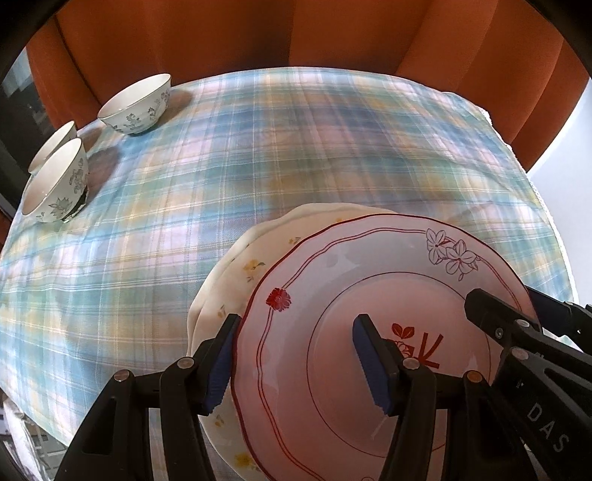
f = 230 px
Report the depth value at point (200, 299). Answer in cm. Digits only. 13
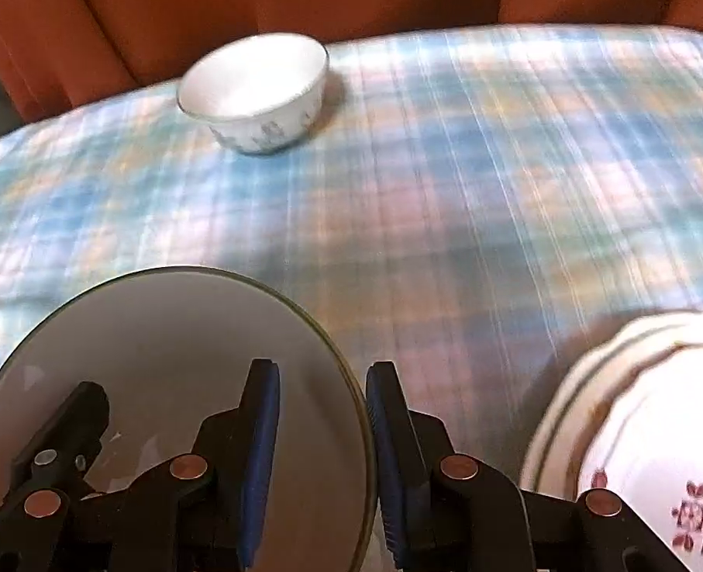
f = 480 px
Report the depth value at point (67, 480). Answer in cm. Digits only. 9
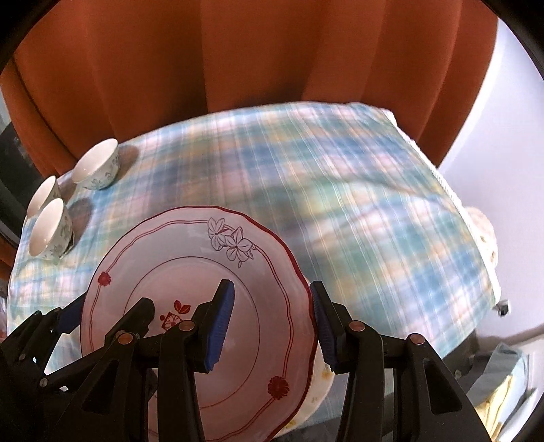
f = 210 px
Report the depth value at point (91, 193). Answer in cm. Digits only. 34
